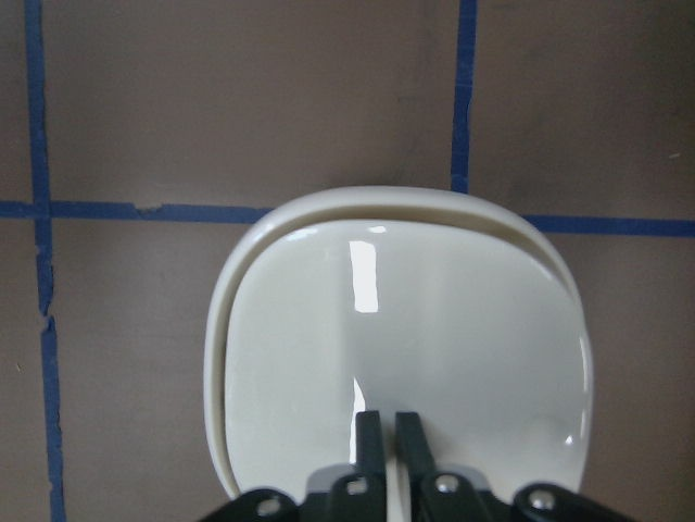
Q: What left/right and up/down correction puts the flat lid at (434, 315) dead ahead of the jaws?
A: right 1.8 centimetres / up 3.7 centimetres
Q: How far ahead of the fingertips, along the gripper's axis, is the flat lid at (434, 315)?
A: 2.3 centimetres
